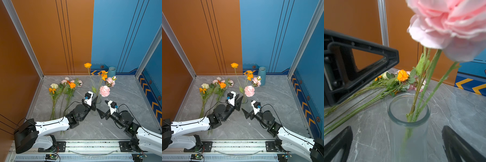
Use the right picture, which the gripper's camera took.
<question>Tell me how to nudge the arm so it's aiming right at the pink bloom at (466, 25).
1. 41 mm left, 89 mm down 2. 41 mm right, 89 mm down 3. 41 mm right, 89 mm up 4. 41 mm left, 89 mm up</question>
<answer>3</answer>
